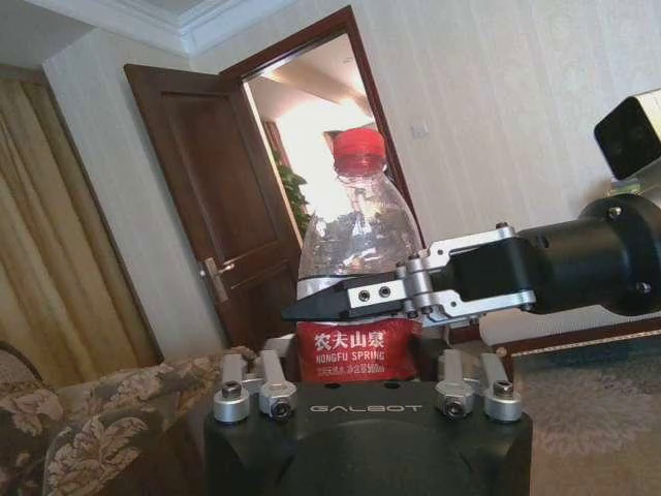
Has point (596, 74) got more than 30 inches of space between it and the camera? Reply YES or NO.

YES.

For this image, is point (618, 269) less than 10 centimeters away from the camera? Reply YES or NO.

NO.

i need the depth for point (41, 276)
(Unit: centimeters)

221 centimeters.

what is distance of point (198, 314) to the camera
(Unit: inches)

86 inches.

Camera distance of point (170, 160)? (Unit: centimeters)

204 centimeters.

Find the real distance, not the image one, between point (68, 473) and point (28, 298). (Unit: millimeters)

1505 millimeters.

